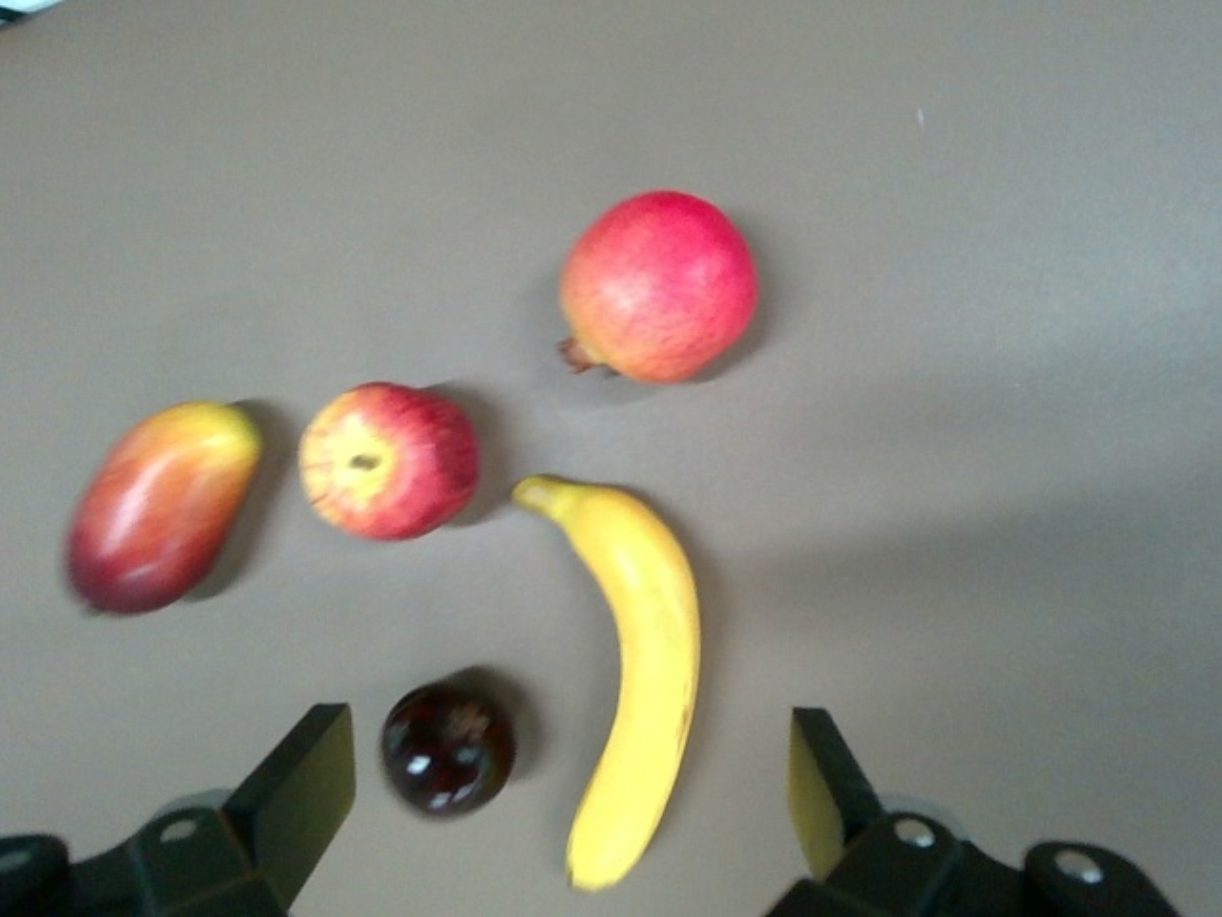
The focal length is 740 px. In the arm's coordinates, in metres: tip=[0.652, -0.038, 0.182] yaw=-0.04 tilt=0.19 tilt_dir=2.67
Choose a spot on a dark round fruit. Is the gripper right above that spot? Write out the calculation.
Dark round fruit: at (449, 747)
Spot straight below the gripper: (655, 611)
Offset right in the image ~ -0.090 m
Offset up in the image ~ -0.060 m
Image right, in the arm's axes = (cos(yaw), sin(yaw)) = (cos(-0.04), sin(-0.04)) = (0.999, -0.040)
Image up, in the arm's axes = (-sin(yaw), cos(yaw)) = (0.040, 0.999)
Move = offset right * image right + offset up * image up = -0.090 * (0.999, -0.040) + (-0.060) * (0.040, 0.999) = (-0.092, -0.056) m
New position = tip + move = (0.652, -0.038) + (-0.092, -0.056) = (0.560, -0.094) m
Distance to move = sqrt((-0.092)**2 + (-0.056)**2) = 0.108 m
Lined up (within 0.02 m)? 0.108 >= 0.02, so no
